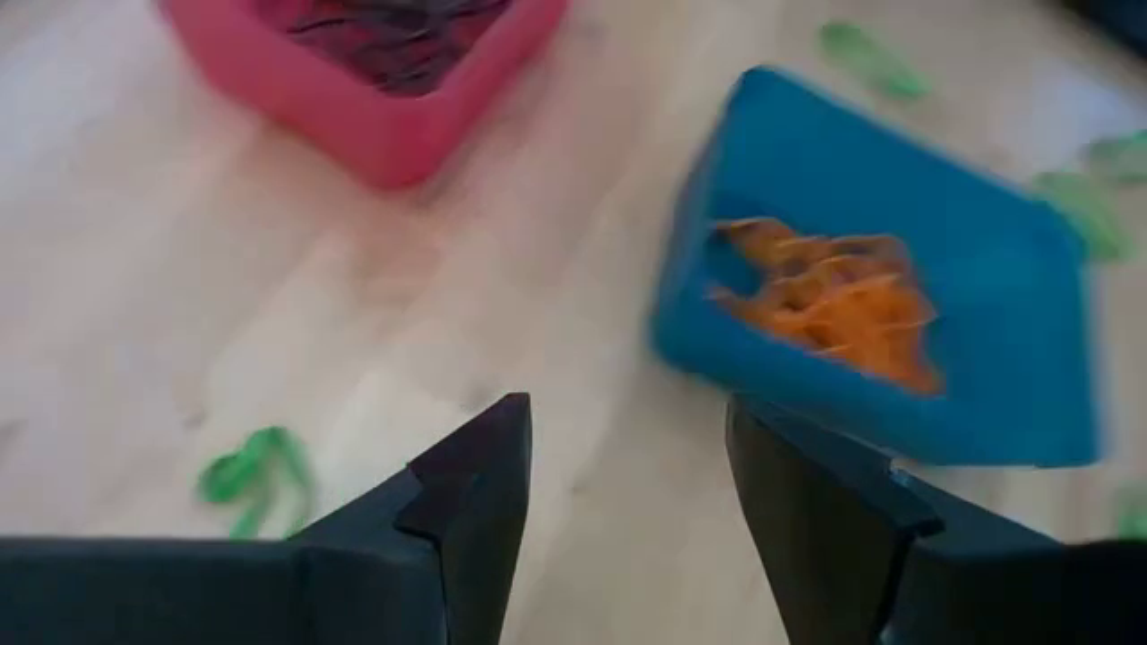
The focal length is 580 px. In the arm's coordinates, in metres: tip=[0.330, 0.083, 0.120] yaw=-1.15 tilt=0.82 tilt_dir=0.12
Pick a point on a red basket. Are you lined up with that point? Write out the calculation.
Red basket: pixel (388, 133)
Where the gripper would land if lowered straight down: (507, 512)
Gap right in the picture ≈ -0.059 m
Gap up in the picture ≈ 0.121 m
Picture right, in the arm's axes = (cos(yaw), sin(yaw)) = (cos(-1.15), sin(-1.15)) = (0.408, -0.913)
Picture up, in the arm's axes = (-sin(yaw), cos(yaw)) = (0.913, 0.408)
Move = gap right × picture right + gap up × picture up = -0.059 × (0.408, -0.913) + 0.121 × (0.913, 0.408) = (0.086, 0.103) m
Target = tip + move = (0.330, 0.083) + (0.086, 0.103) = (0.416, 0.186) m
Length of the move = √(0.086² + 0.103²) = 0.134 m
Lined up (within 0.02 m)? 0.134 ≥ 0.02, so no
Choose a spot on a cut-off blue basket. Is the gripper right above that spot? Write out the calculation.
Cut-off blue basket: pixel (802, 163)
Where the gripper would land if lowered straight down: (507, 512)
Gap right in the picture ≈ 0.130 m
Gap up in the picture ≈ 0.162 m
Picture right, in the arm's axes = (cos(yaw), sin(yaw)) = (cos(-1.15), sin(-1.15)) = (0.408, -0.913)
Picture up, in the arm's axes = (-sin(yaw), cos(yaw)) = (0.913, 0.408)
Move = gap right × picture right + gap up × picture up = 0.130 × (0.408, -0.913) + 0.162 × (0.913, 0.408) = (0.201, -0.053) m
Target = tip + move = (0.330, 0.083) + (0.201, -0.053) = (0.531, 0.030) m
Length of the move = √(0.201² + (-0.053)²) = 0.208 m
Lined up (within 0.02 m)? 0.208 ≥ 0.02, so no
